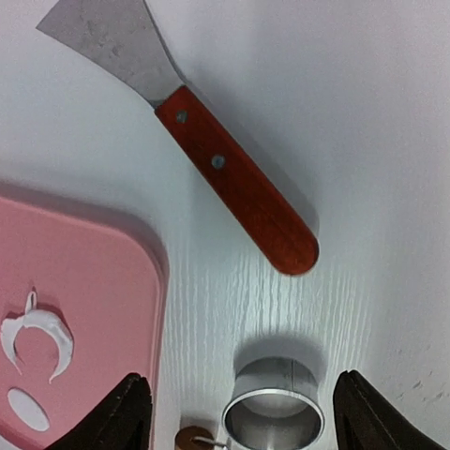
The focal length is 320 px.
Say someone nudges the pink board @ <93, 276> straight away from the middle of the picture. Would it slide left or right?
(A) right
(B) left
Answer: B
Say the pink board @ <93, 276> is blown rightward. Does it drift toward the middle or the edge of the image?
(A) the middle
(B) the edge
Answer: A
